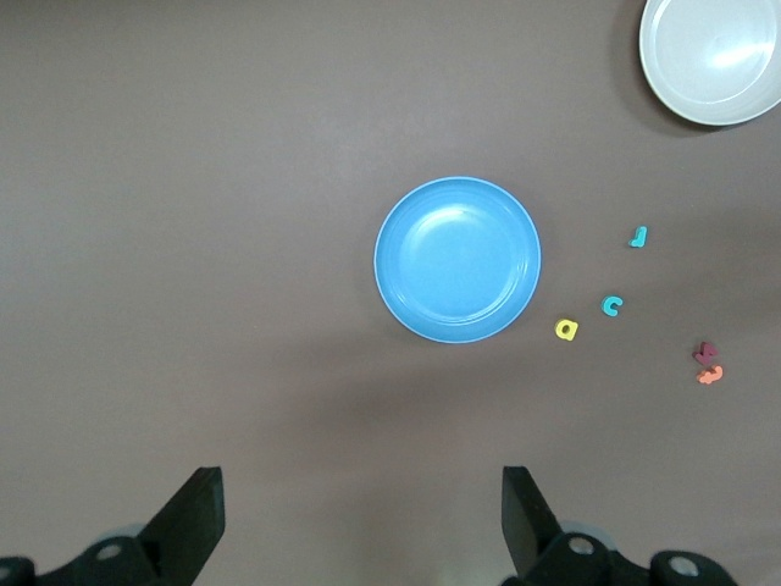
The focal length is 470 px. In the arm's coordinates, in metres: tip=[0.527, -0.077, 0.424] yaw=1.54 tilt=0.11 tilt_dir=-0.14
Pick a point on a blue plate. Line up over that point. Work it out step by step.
Blue plate: at (458, 260)
Going straight down, the gripper lands at: (389, 282)
Offset right in the picture: about 0.083 m
Offset up in the picture: about 0.023 m
Picture right, in the arm's axes = (cos(yaw), sin(yaw)) = (cos(1.54), sin(1.54)) = (0.031, 1.000)
Picture up, in the arm's axes = (-sin(yaw), cos(yaw)) = (-1.000, 0.031)
Move = offset right * picture right + offset up * picture up = 0.083 * (0.031, 1.000) + 0.023 * (-1.000, 0.031) = (-0.020, 0.084) m
New position = tip + move = (0.527, -0.077) + (-0.020, 0.084) = (0.507, 0.007) m
Length of the move = sqrt((-0.020)^2 + 0.084^2) = 0.086 m
Lined up before moving (within 0.02 m)? 0.086 >= 0.02, so no
